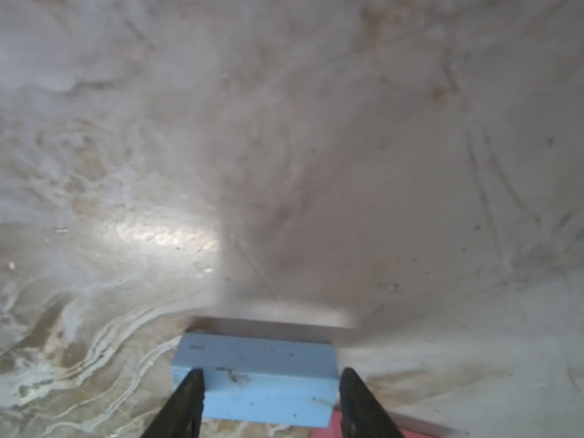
Q1. Break down the path from the hand to the light blue brick seen at <271, 382> into its three gripper-frame parts. Tell me briefly.
A1. Move 0.1 cm to the left, 0.0 cm up and 0.1 cm forward.

